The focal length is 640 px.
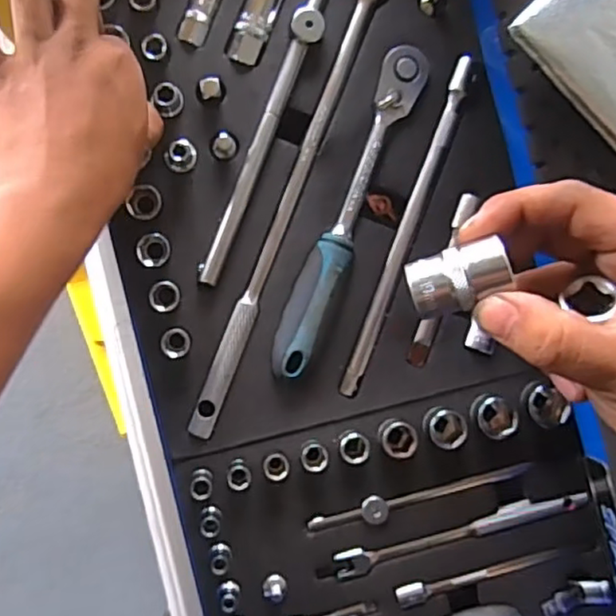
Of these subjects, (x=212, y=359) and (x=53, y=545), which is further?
(x=53, y=545)

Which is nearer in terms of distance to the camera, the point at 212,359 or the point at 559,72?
the point at 559,72

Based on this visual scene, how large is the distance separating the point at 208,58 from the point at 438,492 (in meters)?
0.34

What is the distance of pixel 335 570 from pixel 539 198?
30.9 centimetres

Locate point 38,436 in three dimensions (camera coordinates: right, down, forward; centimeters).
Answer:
(-52.0, 24.6, 120.9)

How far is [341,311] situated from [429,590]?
7.94 inches

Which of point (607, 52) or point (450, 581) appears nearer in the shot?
point (607, 52)

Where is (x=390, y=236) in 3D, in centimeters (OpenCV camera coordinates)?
(5.7, -5.1, 45.1)

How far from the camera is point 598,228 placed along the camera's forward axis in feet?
0.84

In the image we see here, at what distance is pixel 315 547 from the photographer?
45.3cm

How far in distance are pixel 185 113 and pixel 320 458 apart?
0.829 ft

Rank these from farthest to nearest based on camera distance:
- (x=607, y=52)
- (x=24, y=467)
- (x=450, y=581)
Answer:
(x=24, y=467)
(x=450, y=581)
(x=607, y=52)

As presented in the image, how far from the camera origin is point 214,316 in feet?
1.42

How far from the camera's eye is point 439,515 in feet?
1.52

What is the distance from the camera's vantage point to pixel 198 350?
43.2cm

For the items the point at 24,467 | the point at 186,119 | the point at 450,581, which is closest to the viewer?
the point at 186,119

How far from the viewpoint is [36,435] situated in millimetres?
1208

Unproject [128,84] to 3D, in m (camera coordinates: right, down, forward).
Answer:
(-0.097, -0.121, 0.329)

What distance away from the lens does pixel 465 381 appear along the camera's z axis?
1.531ft

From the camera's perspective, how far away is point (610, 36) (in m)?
0.35

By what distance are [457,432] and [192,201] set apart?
242 millimetres

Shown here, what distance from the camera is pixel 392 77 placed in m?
0.44
